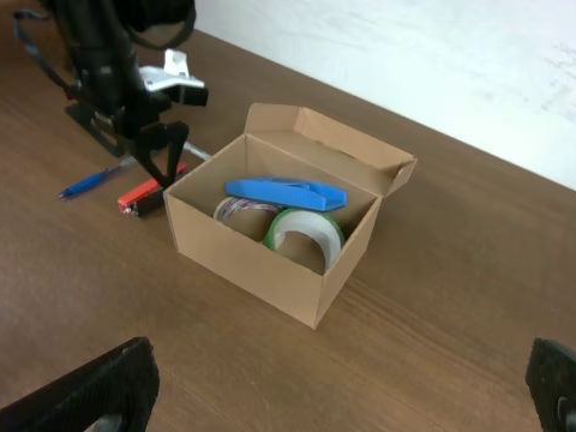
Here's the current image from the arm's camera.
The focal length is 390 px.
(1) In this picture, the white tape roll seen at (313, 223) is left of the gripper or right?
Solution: left
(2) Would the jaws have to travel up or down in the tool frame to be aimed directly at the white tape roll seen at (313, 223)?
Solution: down
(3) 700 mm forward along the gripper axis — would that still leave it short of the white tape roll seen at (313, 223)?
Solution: no
